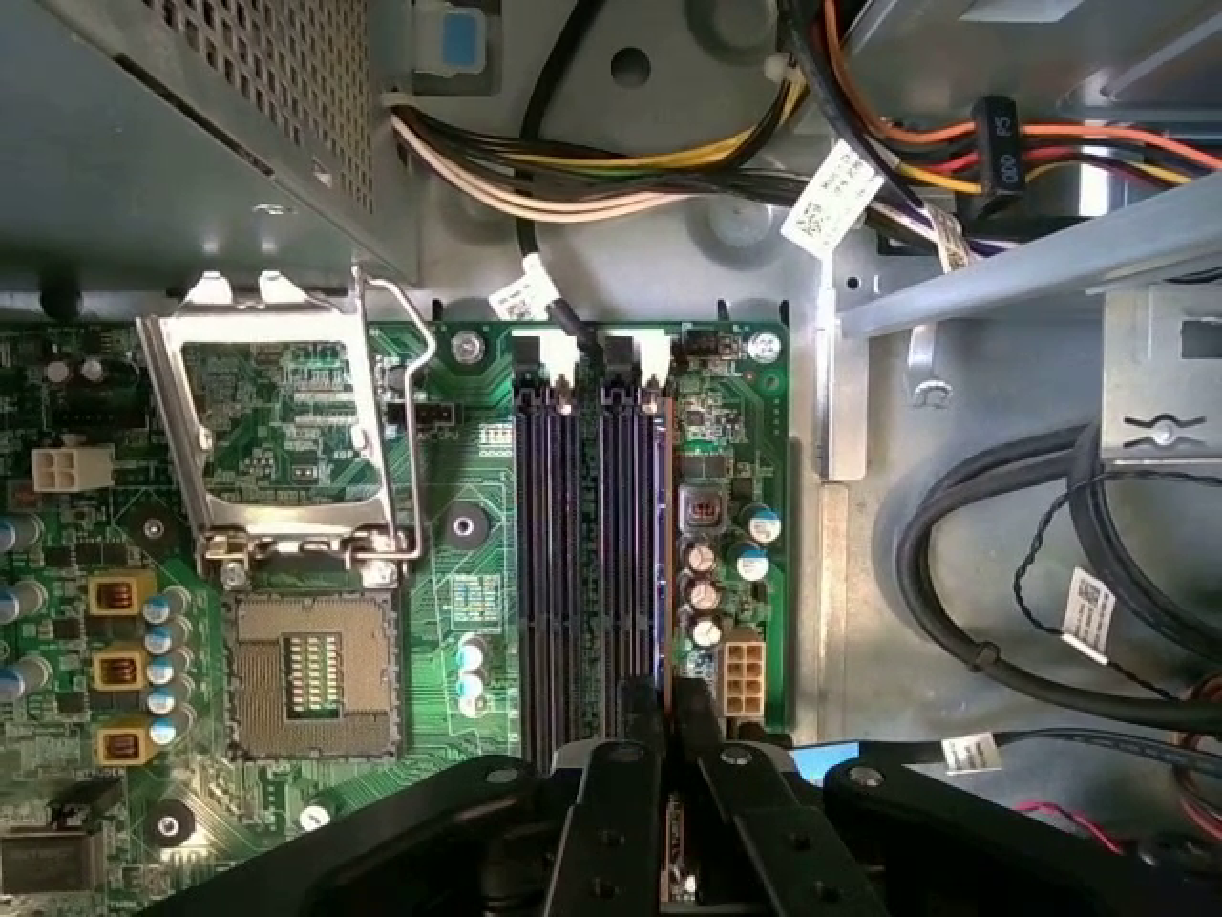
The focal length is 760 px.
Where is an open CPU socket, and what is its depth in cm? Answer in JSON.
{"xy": [308, 669], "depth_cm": 18.5}
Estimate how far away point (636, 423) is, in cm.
17.7
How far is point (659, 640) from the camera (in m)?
0.179
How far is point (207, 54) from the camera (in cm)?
8.2
